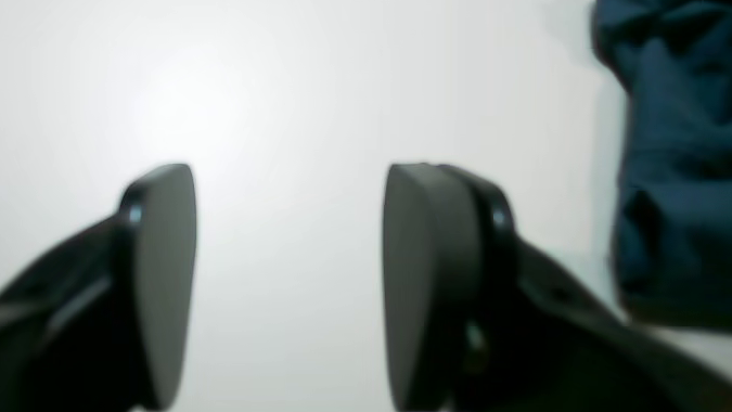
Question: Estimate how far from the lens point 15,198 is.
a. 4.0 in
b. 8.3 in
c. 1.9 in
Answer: b

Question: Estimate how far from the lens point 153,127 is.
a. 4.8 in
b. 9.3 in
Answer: b

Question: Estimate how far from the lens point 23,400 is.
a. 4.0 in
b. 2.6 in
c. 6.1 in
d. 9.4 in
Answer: b

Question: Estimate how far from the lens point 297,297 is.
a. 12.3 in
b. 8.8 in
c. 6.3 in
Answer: b

